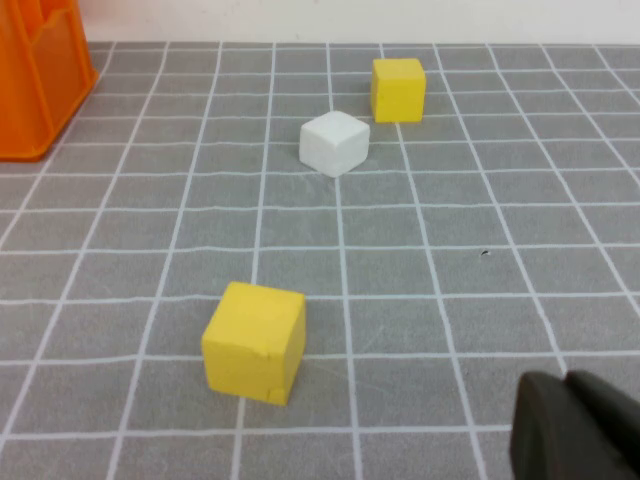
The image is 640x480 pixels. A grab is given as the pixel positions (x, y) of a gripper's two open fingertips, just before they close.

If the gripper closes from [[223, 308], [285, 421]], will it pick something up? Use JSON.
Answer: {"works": true}

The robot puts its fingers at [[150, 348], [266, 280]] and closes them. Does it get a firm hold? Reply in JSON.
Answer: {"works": false, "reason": "slips"}

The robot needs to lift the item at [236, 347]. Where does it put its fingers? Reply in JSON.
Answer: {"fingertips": [[198, 345], [322, 369]]}

